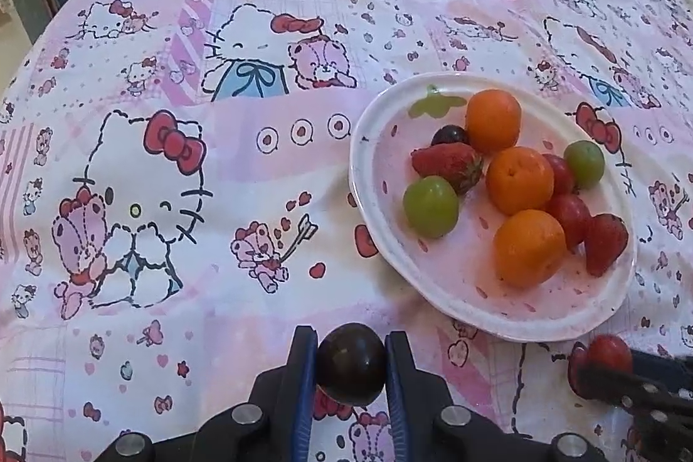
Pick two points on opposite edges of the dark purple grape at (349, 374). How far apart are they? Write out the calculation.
Real size ≈ 2.6 cm
Opposite edges: (348, 405), (353, 322)
Size in the image = sqrt((353 - 348)^2 + (405 - 322)^2) = 83 px
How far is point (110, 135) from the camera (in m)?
0.199
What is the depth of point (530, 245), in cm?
18.3
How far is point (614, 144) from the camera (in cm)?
25.9
